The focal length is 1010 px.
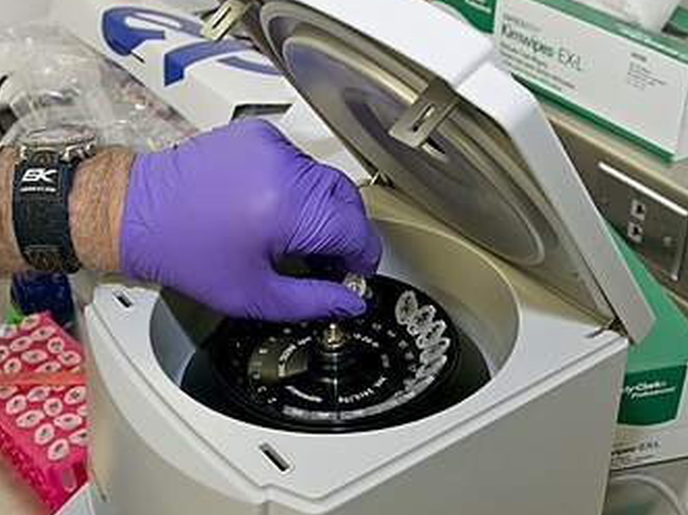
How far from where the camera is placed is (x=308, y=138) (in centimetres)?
110

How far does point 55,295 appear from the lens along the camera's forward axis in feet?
3.92

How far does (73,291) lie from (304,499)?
2.04 feet

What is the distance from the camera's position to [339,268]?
862 millimetres

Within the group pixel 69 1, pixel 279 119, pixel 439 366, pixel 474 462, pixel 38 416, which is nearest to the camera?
pixel 474 462

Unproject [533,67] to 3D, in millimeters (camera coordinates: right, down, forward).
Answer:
(239, -239, 1304)

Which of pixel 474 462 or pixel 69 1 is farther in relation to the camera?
pixel 69 1

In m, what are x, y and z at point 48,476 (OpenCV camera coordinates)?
(-0.27, 0.20, 0.91)

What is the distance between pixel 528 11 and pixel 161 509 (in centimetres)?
83

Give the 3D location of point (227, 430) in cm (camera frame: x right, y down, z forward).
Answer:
(-7, 11, 64)

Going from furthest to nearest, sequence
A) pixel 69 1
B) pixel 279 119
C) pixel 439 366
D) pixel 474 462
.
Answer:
pixel 69 1 > pixel 279 119 > pixel 439 366 > pixel 474 462

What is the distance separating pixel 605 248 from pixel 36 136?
1.98 feet

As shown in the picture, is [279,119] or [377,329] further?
[279,119]

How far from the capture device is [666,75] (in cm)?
114

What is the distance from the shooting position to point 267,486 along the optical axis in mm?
600

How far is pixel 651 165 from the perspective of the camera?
1.20 meters

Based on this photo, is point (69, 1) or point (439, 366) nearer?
point (439, 366)

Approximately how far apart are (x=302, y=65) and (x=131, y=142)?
566mm

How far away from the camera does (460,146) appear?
26.0 inches

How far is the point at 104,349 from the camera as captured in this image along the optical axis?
0.73 metres

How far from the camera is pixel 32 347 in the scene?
1.04m

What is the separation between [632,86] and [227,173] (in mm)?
577

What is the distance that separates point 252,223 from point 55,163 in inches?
7.8
